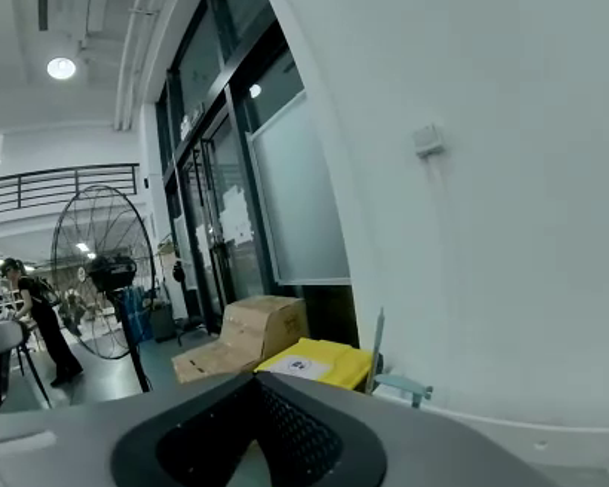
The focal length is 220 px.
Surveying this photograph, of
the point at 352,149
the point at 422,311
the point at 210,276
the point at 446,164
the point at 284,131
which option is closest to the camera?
the point at 446,164

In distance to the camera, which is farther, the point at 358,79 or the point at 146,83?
the point at 146,83

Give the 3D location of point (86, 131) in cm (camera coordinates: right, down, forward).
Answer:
(-458.7, -266.7, 329.0)

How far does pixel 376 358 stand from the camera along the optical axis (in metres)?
0.654

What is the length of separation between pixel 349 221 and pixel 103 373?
3.027 metres

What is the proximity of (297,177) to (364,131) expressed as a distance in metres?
0.752

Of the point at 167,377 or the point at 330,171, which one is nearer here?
the point at 330,171

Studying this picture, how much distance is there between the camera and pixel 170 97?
115.42 inches

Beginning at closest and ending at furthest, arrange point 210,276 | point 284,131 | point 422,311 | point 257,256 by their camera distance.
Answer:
point 422,311, point 284,131, point 257,256, point 210,276

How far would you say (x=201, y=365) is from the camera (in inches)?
38.37

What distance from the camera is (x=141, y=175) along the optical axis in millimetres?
3824

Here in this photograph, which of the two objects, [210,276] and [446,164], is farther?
[210,276]

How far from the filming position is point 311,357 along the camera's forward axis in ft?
2.671

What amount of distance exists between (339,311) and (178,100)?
387.8cm

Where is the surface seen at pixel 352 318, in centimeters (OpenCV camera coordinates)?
(35.8, 53.2, 157.7)

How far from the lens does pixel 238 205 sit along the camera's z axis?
1980 millimetres

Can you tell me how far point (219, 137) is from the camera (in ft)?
6.940

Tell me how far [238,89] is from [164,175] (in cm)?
255.9

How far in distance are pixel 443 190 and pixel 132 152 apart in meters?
5.747

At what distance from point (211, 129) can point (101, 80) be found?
3.682 m

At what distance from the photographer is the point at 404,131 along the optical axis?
69.0cm

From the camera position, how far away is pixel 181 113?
3.017 meters

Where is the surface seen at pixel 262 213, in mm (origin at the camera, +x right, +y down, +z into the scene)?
(-329, -244, 1750)
